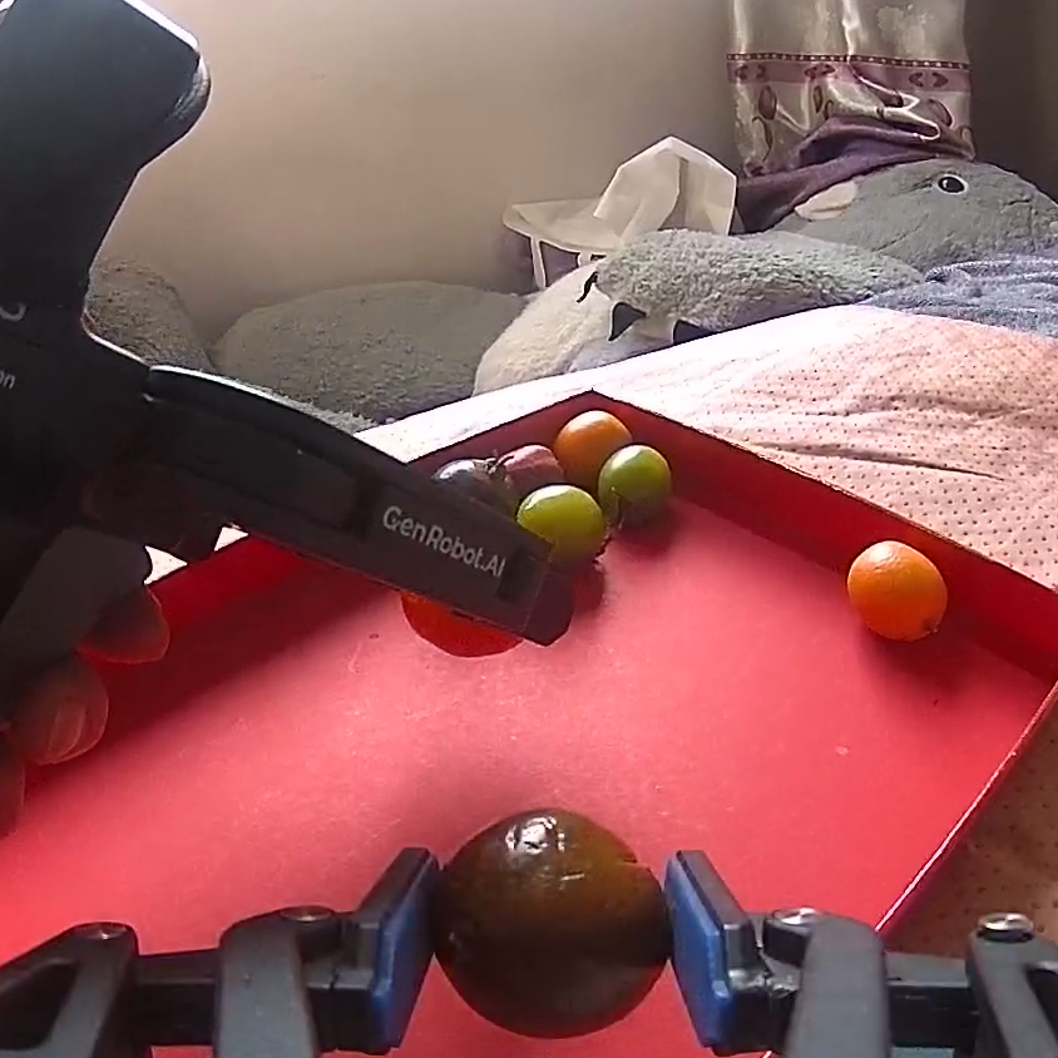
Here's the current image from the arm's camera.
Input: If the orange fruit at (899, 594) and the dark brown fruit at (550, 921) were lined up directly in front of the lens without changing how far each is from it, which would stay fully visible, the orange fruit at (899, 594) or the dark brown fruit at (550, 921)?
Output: The dark brown fruit
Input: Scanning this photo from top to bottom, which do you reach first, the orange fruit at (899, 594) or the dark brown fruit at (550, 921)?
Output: The orange fruit
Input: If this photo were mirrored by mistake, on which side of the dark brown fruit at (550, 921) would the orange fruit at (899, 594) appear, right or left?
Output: Left
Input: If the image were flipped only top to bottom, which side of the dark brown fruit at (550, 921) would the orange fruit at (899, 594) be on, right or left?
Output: Right
